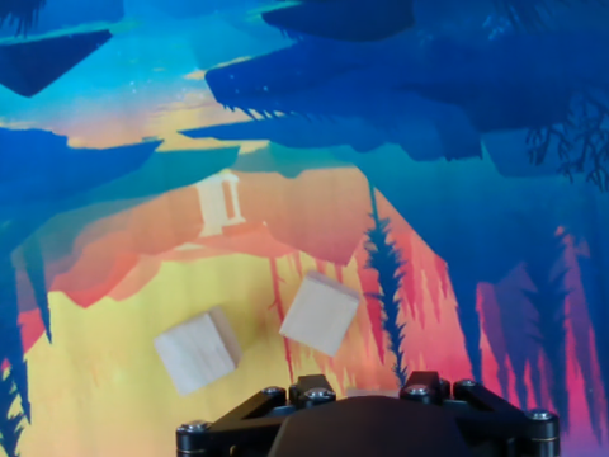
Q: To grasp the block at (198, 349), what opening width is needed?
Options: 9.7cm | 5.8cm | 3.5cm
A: 3.5cm
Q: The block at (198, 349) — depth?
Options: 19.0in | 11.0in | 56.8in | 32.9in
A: 11.0in
